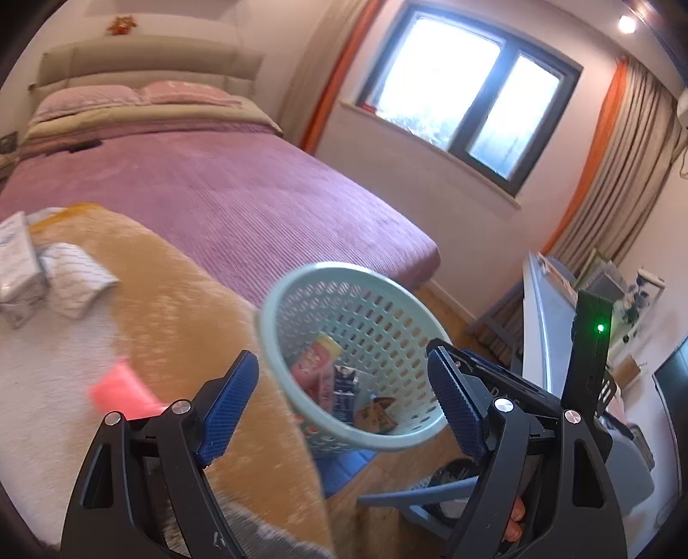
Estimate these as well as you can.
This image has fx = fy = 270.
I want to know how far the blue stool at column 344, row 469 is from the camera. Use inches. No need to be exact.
15 inches
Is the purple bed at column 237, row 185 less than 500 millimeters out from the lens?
no
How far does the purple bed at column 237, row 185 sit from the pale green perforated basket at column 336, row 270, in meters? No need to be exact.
0.65 meters
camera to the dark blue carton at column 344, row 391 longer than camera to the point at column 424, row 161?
no
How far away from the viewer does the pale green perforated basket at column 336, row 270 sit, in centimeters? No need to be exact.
38 centimeters
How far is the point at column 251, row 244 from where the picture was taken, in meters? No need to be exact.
0.61 meters
